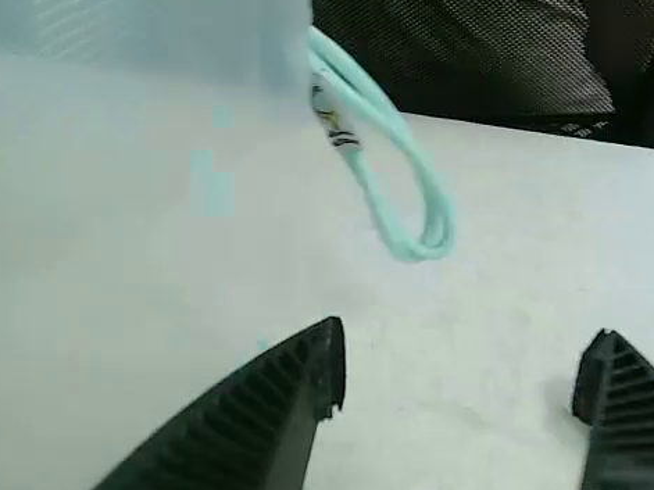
Where along the depth axis is pixel <34, 383>, counting from the camera in cm?
26.6 cm
Depth of pixel <179, 275> from the viewer in cm?
31.4 cm
Which has the larger depth value, pixel <363, 350> or pixel <642, 24>?
Pixel <642, 24>
How far does the camera sit from pixel <311, 381> in cm?
12.0 cm
